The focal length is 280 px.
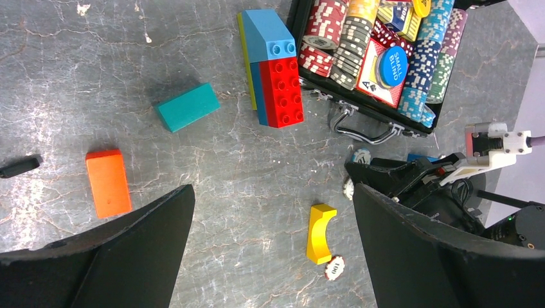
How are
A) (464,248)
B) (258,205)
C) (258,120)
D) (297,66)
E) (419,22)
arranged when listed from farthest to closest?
(419,22), (258,205), (258,120), (297,66), (464,248)

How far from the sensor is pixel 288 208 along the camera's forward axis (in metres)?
0.358

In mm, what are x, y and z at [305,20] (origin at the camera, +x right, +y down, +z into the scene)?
(29, -137, 281)

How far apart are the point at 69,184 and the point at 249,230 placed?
7.32 inches

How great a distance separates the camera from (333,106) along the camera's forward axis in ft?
1.204

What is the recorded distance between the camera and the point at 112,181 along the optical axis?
221 millimetres

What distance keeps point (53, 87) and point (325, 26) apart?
244 millimetres

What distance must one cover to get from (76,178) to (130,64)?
0.344ft

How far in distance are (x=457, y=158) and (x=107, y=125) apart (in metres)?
0.358

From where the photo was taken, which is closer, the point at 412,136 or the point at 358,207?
the point at 358,207

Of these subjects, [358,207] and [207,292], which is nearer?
[358,207]

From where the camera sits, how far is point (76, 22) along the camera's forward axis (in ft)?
0.689

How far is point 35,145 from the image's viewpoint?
21.1 cm

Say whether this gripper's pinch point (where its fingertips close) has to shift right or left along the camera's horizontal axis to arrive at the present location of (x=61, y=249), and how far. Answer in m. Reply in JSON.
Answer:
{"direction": "left", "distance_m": 0.049}

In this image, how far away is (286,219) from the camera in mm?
360

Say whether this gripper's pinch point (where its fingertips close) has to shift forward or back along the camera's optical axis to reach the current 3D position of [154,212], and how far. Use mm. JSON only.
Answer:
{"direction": "back", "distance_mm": 49}

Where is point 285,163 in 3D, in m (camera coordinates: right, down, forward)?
(0.010, 0.011, 0.342)

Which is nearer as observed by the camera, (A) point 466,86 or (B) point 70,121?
(B) point 70,121

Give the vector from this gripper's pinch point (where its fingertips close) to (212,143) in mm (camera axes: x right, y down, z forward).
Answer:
(-65, -30, 138)

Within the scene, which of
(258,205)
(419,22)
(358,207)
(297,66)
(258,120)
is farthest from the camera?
(419,22)

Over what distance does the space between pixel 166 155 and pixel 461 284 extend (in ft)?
0.825

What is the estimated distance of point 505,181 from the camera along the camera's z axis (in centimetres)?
74.9

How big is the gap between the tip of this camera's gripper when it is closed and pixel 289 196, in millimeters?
209

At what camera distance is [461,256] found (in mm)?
62

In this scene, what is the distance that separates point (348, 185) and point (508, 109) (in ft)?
1.842

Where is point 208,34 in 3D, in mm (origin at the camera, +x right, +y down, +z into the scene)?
(-65, -115, 264)

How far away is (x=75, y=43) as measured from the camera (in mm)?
212
